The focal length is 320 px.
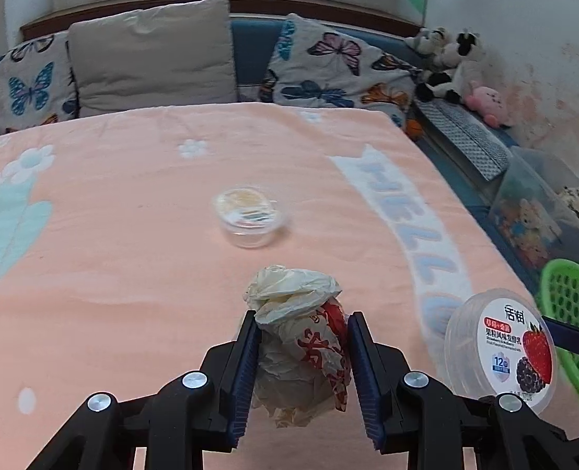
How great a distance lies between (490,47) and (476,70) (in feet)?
0.49

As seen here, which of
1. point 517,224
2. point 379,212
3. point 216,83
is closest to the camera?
point 379,212

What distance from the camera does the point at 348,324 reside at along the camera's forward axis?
0.364 feet

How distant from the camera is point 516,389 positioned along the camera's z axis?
0.14 m

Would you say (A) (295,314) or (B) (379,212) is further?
(B) (379,212)

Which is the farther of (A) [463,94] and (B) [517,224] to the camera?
(A) [463,94]

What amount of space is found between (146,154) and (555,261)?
1.938 ft

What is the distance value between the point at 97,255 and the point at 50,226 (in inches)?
3.30

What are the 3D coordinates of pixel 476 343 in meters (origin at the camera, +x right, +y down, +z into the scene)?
(0.104, 0.061, 0.150)

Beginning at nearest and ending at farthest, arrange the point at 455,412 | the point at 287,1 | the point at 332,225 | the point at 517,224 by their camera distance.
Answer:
the point at 455,412
the point at 332,225
the point at 517,224
the point at 287,1

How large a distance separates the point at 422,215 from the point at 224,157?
0.841 ft

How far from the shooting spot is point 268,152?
0.41 meters

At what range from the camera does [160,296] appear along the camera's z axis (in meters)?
0.25

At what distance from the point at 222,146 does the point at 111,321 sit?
27.0 centimetres

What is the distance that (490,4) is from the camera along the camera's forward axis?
3.011 ft

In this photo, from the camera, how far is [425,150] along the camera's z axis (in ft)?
3.82

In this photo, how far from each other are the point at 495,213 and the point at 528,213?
5.38 inches

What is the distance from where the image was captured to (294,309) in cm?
10.4

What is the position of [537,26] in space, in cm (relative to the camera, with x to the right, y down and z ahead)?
(92.5, -79.8, 74.3)

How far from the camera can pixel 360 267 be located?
298 mm

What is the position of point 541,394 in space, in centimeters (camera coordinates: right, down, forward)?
(15.3, 9.8, 13.4)

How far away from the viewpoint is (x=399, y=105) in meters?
1.15

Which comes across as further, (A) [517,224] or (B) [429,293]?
(A) [517,224]
